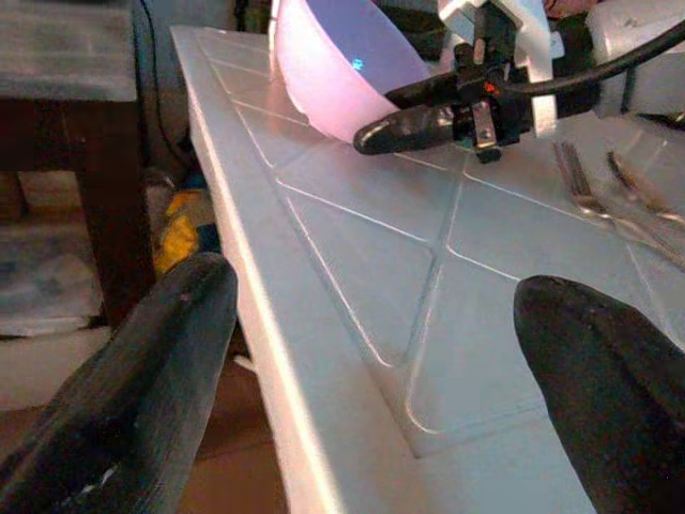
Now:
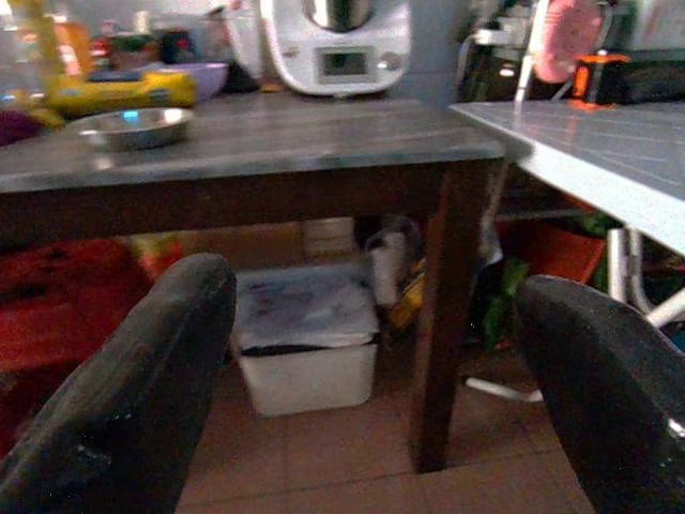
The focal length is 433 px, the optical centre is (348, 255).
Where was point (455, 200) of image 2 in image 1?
[84, 157]
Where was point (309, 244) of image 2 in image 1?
[33, 197]
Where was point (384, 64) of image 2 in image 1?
out of view
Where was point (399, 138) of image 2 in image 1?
out of view
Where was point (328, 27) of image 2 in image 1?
out of view
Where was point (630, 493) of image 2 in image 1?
on the gripper
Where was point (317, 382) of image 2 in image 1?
[23, 378]
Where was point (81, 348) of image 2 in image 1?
out of view
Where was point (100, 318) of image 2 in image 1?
out of view
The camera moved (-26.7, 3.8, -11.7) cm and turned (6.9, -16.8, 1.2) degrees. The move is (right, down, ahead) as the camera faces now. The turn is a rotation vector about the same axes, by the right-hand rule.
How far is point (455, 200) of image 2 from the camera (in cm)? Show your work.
Same point in image 1: (84, 157)
Lens distortion: small
Without the rotation = (84, 157) rotated by (-6.9, 16.8, -1.2) degrees = (237, 223)
Parallax in x = 237 − 455 = -218 px
Pixels from centre = 237 − 348 = -111 px
Depth = (focal length × move right − pixels from centre × move ahead) ÷ parallax = (433 × (-26.7) − (-111) × (-11.7)) ÷ (-218) = (-11561.1 − 1298.7) ÷ (-218) = -12859.8 ÷ (-218) = 59.0 cm
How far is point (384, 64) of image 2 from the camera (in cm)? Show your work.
Same point in image 1: out of view, so can't triangulate
Depth by eye ≈ 84.5 cm
